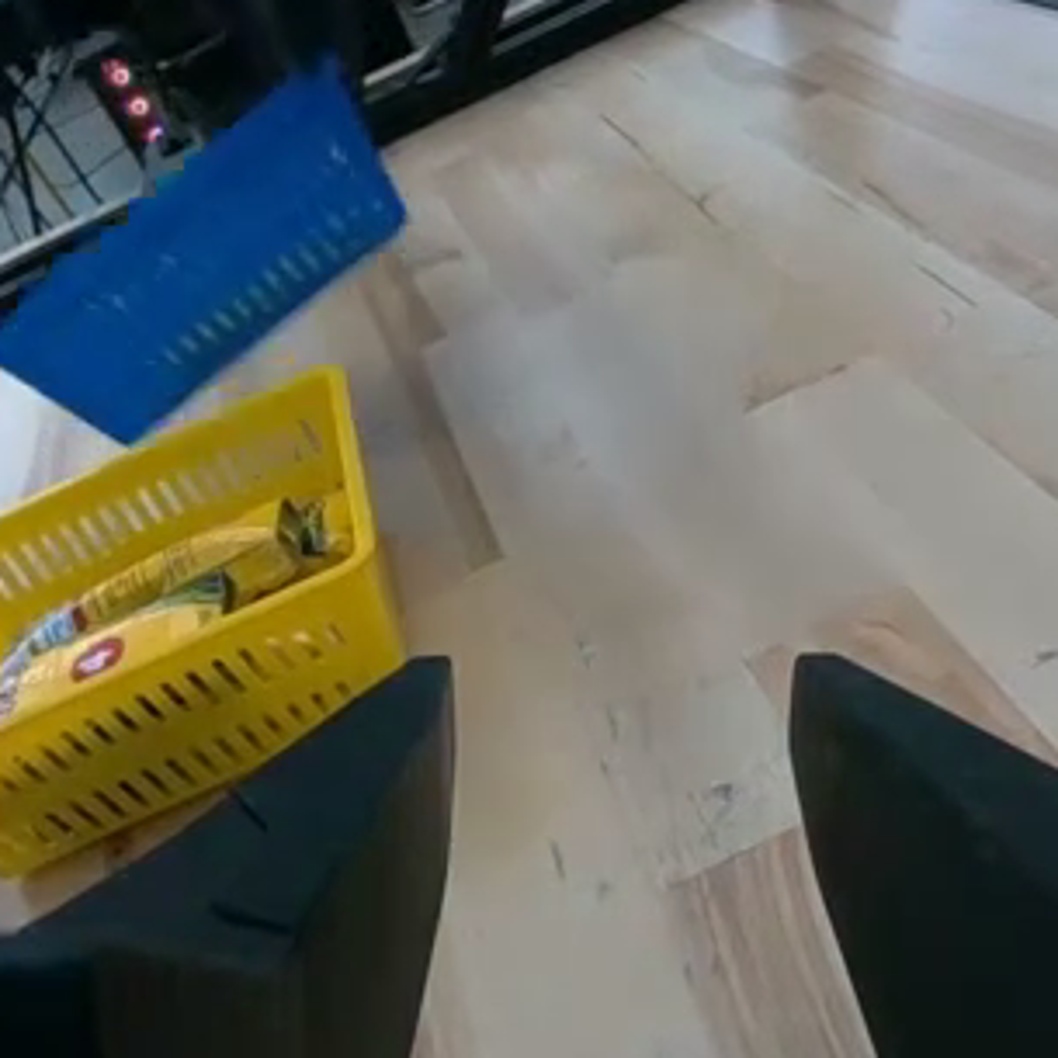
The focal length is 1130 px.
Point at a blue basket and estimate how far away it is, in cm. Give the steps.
Position in the image: (175, 293)
Opposite edges: (44, 393), (365, 139)
Apparent size = √((365 - 44)² + (393 - 139)²) = 409 px
True size ≈ 13.5 cm
Distance from the camera = focal length · true size / apparent size = 1130 · 13.5 / 409 = 37.3 cm
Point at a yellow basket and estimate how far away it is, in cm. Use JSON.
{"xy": [157, 733], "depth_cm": 28.6}
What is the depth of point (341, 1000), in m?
0.065
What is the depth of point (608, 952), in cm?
22.8
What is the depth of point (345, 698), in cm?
29.5
